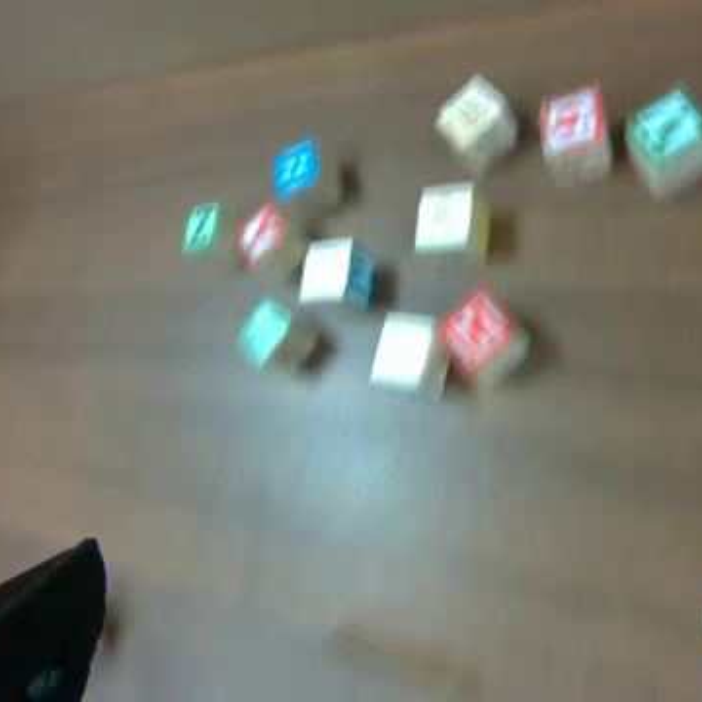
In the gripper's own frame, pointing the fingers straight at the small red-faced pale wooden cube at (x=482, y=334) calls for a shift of 3.4 centimeters right and 5.2 centimeters down.
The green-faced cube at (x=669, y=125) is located 26.9 centimeters from the end effector's fingertips.
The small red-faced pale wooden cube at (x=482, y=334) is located 22.4 centimeters from the end effector's fingertips.
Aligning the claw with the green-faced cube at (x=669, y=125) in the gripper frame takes 11.9 centimeters right and 4.4 centimeters up.
